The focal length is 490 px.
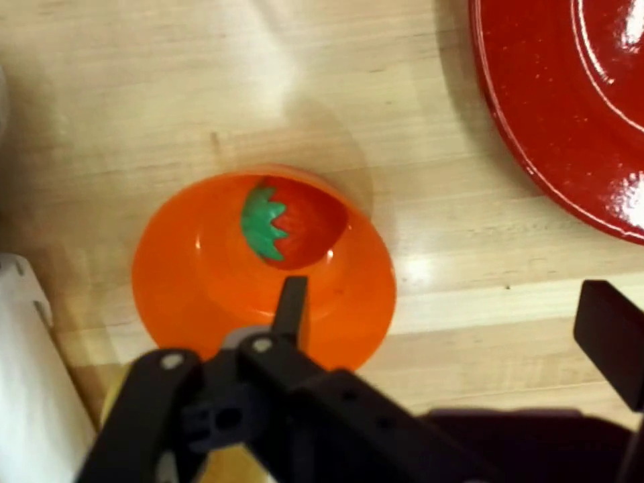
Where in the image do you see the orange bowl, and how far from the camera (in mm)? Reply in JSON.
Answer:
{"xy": [192, 247], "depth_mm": 253}

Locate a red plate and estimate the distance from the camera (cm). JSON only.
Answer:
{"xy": [529, 151], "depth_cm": 21.1}

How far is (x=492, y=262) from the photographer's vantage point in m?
0.264

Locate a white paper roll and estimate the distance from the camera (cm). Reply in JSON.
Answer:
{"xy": [9, 376], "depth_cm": 25.5}

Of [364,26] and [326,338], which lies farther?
[326,338]

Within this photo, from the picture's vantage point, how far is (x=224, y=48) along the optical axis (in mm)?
225

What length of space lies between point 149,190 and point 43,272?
3.19 inches

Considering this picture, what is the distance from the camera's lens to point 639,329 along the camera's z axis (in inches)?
4.76

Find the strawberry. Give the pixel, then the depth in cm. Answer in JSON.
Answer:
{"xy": [302, 225], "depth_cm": 24.7}

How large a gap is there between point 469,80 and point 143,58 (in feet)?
0.488

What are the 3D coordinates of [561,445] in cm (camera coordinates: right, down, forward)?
(4.2, 3.6, 8.4)

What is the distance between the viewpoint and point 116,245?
0.892ft

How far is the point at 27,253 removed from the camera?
27.6cm

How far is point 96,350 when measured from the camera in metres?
0.304

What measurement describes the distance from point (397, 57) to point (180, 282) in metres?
0.150

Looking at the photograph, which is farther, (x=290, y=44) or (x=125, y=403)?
(x=290, y=44)

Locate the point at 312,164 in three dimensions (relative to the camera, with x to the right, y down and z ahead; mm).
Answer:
(-5, -38, 246)

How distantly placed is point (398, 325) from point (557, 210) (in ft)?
0.354

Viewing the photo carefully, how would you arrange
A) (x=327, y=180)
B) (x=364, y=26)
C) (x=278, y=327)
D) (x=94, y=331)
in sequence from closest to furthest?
(x=278, y=327), (x=364, y=26), (x=327, y=180), (x=94, y=331)

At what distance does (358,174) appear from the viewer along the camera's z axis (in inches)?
9.71

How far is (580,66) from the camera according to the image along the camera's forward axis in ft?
0.683
